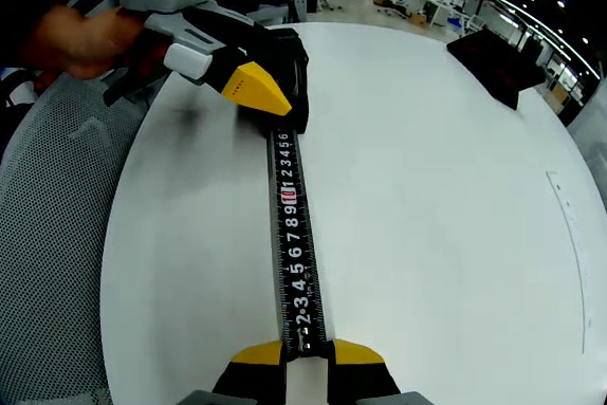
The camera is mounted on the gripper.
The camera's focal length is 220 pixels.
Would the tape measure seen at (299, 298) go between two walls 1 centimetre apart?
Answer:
no
